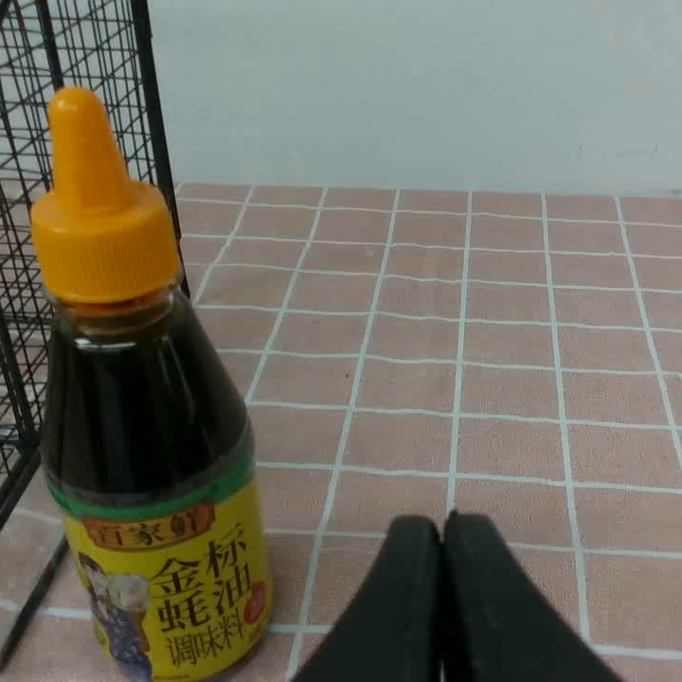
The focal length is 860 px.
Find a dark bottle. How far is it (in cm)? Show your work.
Location: (145, 425)
Endpoints: (43, 412), (219, 358)
Apparent span = √((219 − 43)² + (412 − 358)²) = 184 px
Real span ≈ 4.7 cm
Depth = focal length × real span ÷ apparent span = 860 × 4.7 ÷ 184 = 22.0 cm
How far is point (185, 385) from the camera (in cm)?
22.4
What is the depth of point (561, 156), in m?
0.567
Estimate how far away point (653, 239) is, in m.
0.529
